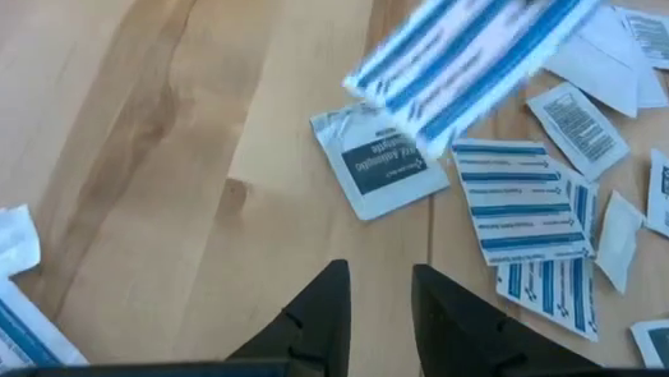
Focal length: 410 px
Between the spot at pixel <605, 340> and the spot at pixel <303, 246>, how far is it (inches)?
around 5.6 inches
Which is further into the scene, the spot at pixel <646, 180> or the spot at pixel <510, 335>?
the spot at pixel <646, 180>
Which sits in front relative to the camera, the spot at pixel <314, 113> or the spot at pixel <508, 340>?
the spot at pixel <508, 340>
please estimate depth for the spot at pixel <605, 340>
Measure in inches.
around 6.9 inches
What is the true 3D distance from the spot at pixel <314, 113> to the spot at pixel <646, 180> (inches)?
around 7.8 inches
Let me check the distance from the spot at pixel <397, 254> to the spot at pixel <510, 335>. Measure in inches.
around 3.9 inches
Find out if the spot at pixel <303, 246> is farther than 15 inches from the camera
no
